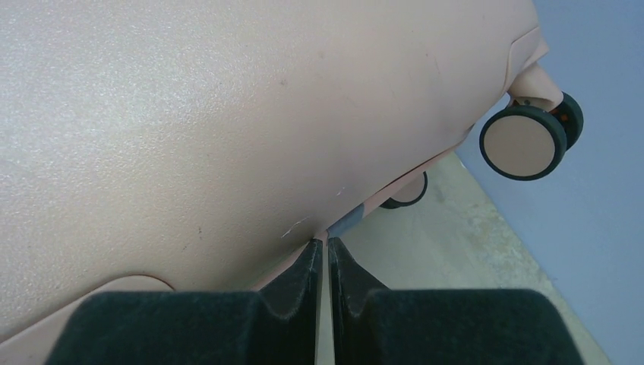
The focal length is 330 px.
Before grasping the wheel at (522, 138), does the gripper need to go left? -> No.
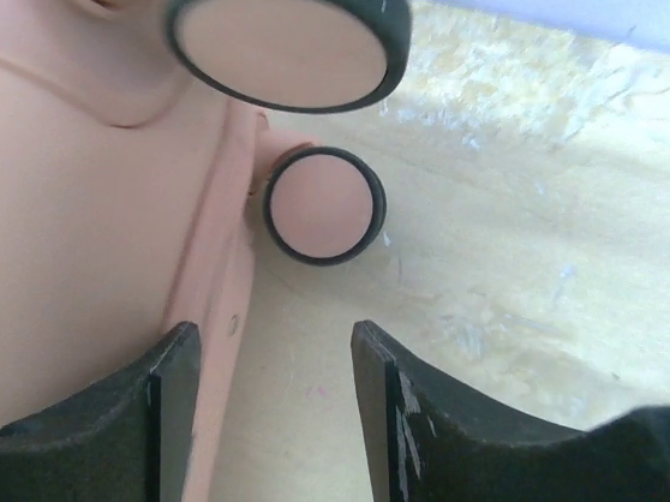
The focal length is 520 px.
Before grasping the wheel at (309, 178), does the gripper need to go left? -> No.
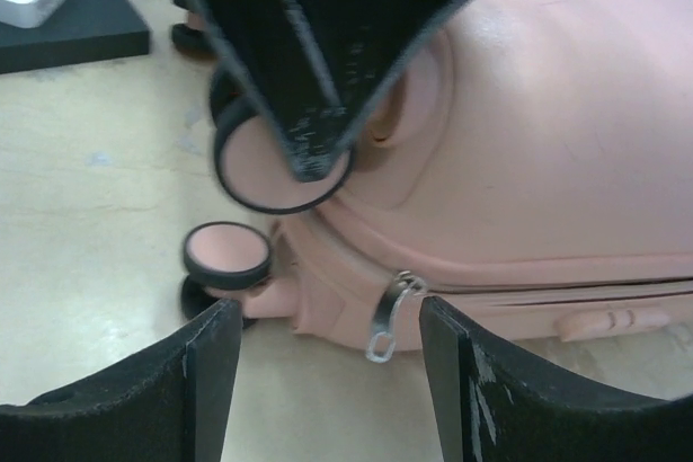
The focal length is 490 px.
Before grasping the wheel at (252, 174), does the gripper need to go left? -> Yes.
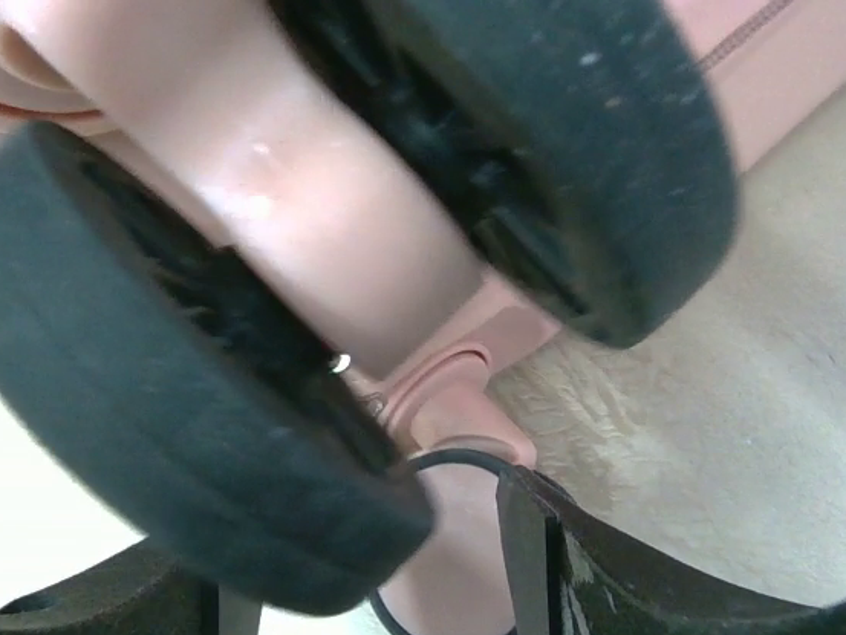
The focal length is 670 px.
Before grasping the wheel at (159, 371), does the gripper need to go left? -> Yes.
